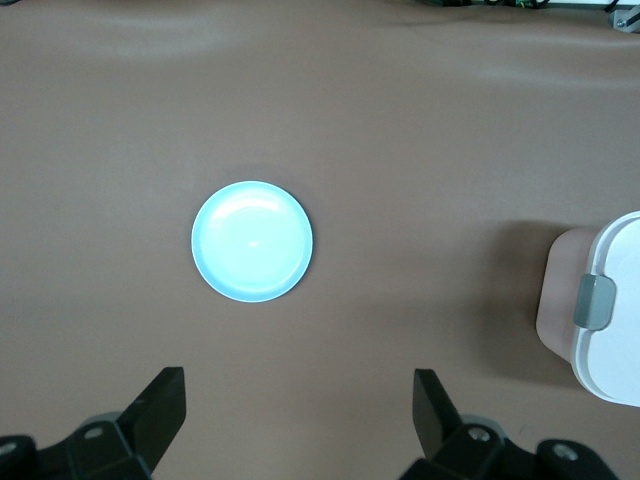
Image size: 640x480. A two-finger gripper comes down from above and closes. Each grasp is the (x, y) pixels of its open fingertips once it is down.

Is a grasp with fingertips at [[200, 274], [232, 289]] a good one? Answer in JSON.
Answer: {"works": false, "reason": "finger_hits_object"}

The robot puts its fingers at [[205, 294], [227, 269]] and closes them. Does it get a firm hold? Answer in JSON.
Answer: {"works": true}

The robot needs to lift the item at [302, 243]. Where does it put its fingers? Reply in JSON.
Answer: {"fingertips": [[235, 178], [243, 206]]}

